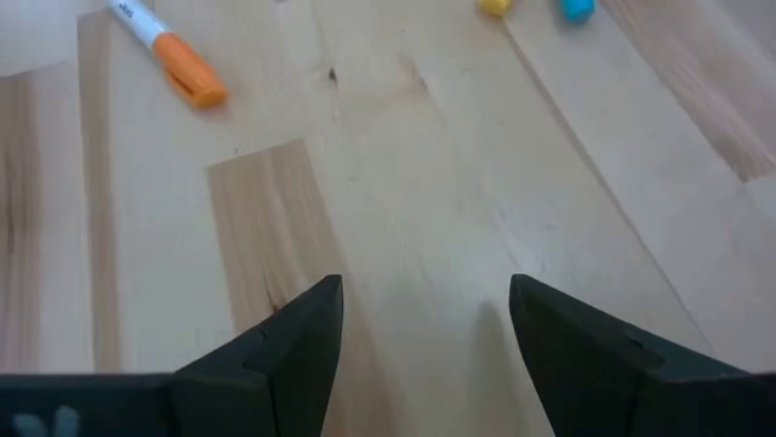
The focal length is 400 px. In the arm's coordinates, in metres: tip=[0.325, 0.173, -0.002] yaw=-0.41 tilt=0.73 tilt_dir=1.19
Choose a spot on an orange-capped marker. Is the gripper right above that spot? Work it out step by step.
Orange-capped marker: at (170, 55)
Where the gripper would land: (424, 298)
Error right in the picture ≈ -0.096 m
Error up in the picture ≈ 0.093 m
Picture right, in the arm's axes = (cos(yaw), sin(yaw)) = (cos(-0.41), sin(-0.41)) = (0.917, -0.399)
Picture up, in the arm's axes = (-sin(yaw), cos(yaw)) = (0.399, 0.917)
Move = error right × picture right + error up × picture up = -0.096 × (0.917, -0.399) + 0.093 × (0.399, 0.917) = (-0.051, 0.124) m
Goal = tip + move = (0.325, 0.173) + (-0.051, 0.124) = (0.274, 0.297) m
Distance to move = √((-0.051)² + 0.124²) = 0.134 m
Lined up (within 0.02 m)? 0.134 ≥ 0.02, so no
